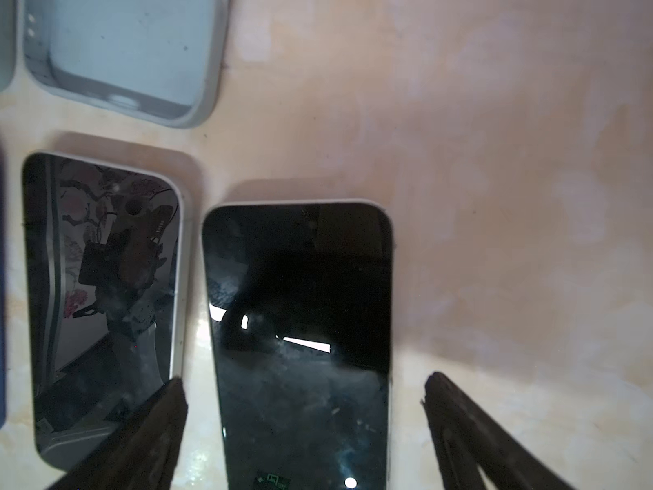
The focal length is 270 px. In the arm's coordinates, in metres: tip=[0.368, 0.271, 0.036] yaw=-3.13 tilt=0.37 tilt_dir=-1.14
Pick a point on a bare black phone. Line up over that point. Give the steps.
Bare black phone: pixel (297, 297)
Going straight down, the gripper lands at: (307, 365)
Error right in the image ≈ -0.004 m
Error up in the image ≈ 0.027 m
Image right, in the arm's axes = (cos(yaw), sin(yaw)) = (cos(-3.13), sin(-3.13)) = (-1.000, -0.012)
Image up, in the arm's axes = (-sin(yaw), cos(yaw)) = (0.012, -1.000)
Move = error right × image right + error up × image up = -0.004 × (-1.000, -0.012) + 0.027 × (0.012, -1.000) = (0.004, -0.027) m
Goal = tip + move = (0.368, 0.271) + (0.004, -0.027) = (0.372, 0.244) m
Length of the move = √(0.004² + (-0.027)²) = 0.027 m
Lined up before moving (within 0.02 m)? 0.027 ≥ 0.02, so no
